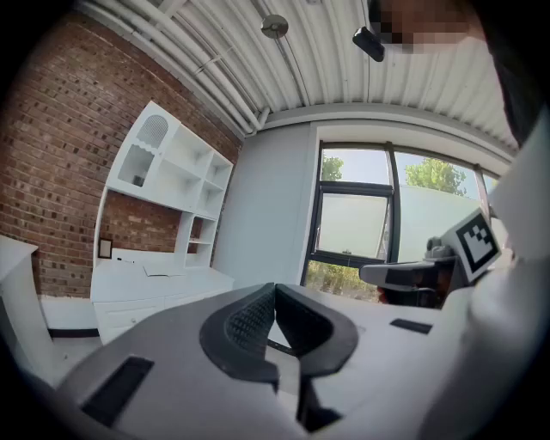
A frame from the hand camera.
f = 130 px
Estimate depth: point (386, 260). 45.4 in
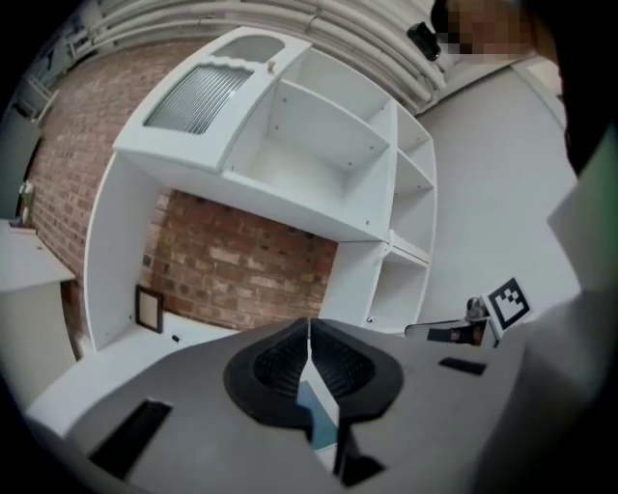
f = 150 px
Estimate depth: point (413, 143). 23.6 in
